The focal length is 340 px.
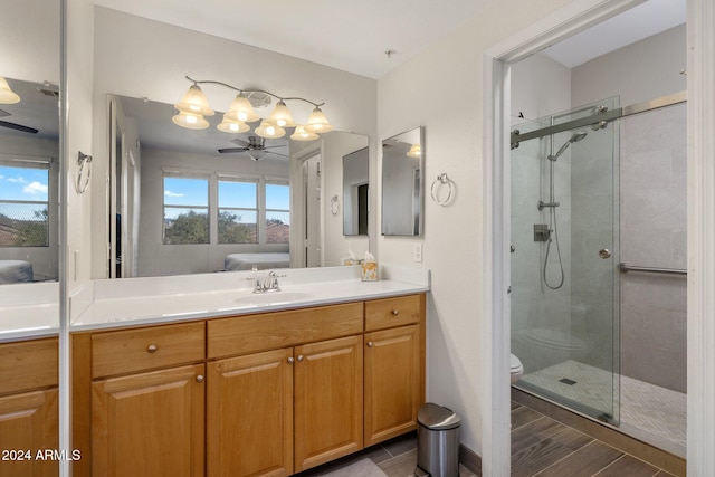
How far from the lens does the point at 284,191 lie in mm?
2133

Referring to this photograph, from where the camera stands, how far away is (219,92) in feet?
6.31

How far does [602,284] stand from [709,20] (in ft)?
6.12

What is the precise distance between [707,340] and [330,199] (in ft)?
6.16

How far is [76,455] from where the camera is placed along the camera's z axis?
1.18 meters

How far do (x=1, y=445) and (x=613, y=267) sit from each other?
3.17 metres

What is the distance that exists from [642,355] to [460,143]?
2.15 m

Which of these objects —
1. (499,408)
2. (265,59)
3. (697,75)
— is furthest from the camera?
(265,59)

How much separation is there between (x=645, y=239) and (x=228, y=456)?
2959mm

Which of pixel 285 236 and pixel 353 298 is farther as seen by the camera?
pixel 285 236

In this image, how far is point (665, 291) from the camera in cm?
239

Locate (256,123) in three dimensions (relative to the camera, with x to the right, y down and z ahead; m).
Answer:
(-0.60, -0.69, 2.04)

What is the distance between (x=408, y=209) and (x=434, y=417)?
118 centimetres

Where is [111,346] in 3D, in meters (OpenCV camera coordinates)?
(-0.89, 0.39, 1.24)

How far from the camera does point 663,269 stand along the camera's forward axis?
238 cm

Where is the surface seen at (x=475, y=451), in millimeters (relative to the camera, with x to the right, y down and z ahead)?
(593, 1073, 1719)

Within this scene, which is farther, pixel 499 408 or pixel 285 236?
pixel 285 236

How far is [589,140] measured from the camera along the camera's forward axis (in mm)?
2412

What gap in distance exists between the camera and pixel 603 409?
2080 millimetres

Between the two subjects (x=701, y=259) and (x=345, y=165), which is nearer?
(x=701, y=259)

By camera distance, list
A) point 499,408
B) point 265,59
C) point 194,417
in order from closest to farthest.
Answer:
1. point 194,417
2. point 499,408
3. point 265,59

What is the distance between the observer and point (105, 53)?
5.45 feet

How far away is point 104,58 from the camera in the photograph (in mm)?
1661
